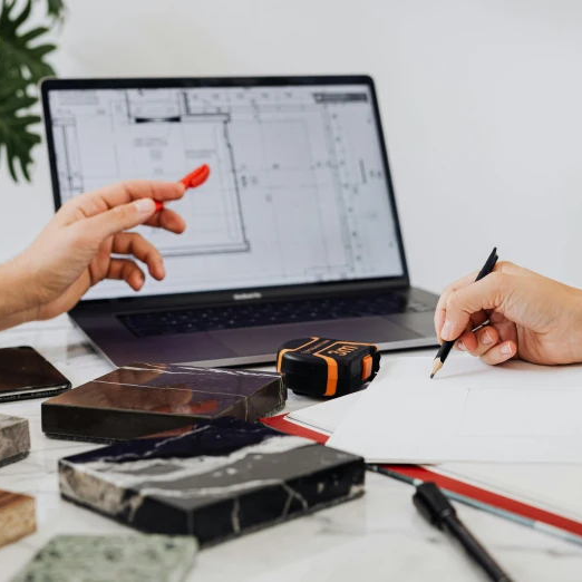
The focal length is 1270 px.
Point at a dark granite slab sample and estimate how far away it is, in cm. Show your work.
Location: (212, 481)
Opposite edges: (60, 485), (364, 474)
Span in the image = √((364 − 60)² + (485 − 474)²) = 304 px
Real span ≈ 16.1 cm
Distance from the camera = focal length × real span ÷ span in the image = 1270 × 16.1 ÷ 304 = 67.3 cm
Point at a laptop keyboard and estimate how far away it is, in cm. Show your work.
Location: (265, 313)
Opposite edges: (125, 325), (426, 304)
Span in the image = √((426 − 125)² + (325 − 304)²) = 302 px
Real span ≈ 26.2 cm
Distance from the camera = focal length × real span ÷ span in the image = 1270 × 26.2 ÷ 302 = 110.2 cm
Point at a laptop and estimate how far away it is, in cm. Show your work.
Location: (245, 216)
Opposite edges: (45, 119), (433, 307)
Span in the image = √((433 − 45)² + (307 − 119)²) = 431 px
Real span ≈ 39.9 cm
Distance from the camera = focal length × real span ÷ span in the image = 1270 × 39.9 ÷ 431 = 117.6 cm
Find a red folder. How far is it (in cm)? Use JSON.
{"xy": [522, 512], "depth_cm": 67.7}
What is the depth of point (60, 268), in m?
0.99
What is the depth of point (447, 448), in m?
0.74
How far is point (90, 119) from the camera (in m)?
1.16
